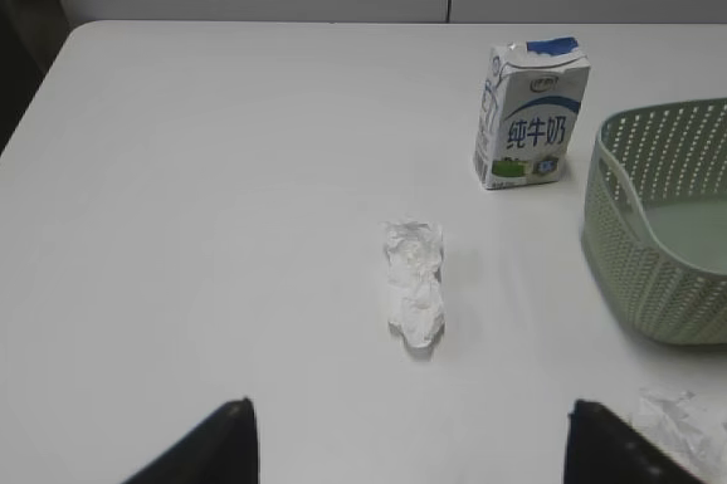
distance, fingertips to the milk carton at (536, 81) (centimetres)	36.5
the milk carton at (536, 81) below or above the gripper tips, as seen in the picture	above
